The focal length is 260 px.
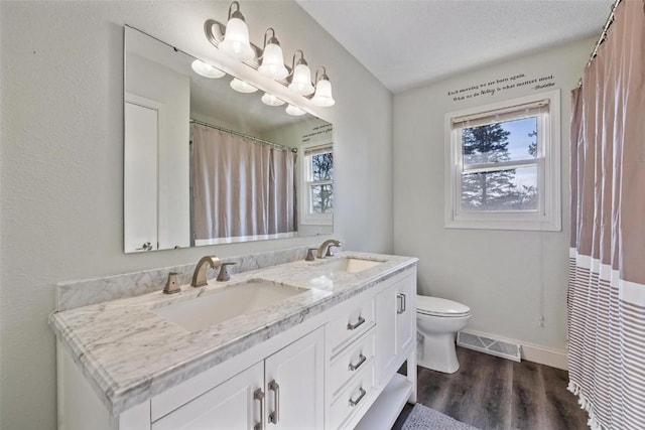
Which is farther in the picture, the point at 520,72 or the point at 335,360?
the point at 520,72

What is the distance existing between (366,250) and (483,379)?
1.19 m

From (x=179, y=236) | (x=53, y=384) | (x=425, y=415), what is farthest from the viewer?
(x=425, y=415)

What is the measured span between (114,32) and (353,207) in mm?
1604

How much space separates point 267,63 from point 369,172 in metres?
1.27

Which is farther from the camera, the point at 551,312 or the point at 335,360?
the point at 551,312

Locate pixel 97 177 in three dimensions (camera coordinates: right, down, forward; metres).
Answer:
(-0.71, -0.12, 0.83)

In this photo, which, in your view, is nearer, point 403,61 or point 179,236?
point 179,236

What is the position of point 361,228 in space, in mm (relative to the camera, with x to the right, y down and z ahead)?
(318, 108, 2170)

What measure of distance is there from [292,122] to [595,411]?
2.09 m

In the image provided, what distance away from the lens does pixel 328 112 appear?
181cm

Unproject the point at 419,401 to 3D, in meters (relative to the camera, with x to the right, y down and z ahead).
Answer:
(0.59, 1.14, 1.62)

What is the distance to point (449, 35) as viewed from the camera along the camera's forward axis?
1.83m

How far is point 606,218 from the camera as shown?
1154 millimetres

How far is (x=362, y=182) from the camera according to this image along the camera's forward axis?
2188 mm

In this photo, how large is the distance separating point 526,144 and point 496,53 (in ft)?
2.44

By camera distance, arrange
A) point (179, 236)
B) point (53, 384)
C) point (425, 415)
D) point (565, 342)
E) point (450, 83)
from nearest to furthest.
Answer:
point (53, 384) < point (179, 236) < point (425, 415) < point (565, 342) < point (450, 83)

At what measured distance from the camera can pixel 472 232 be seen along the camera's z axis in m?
2.29

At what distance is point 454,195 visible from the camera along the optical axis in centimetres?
238

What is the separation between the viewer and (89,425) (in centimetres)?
56

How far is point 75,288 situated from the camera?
0.77 m

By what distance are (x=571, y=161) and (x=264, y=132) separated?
6.68 ft

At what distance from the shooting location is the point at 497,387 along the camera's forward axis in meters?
1.75
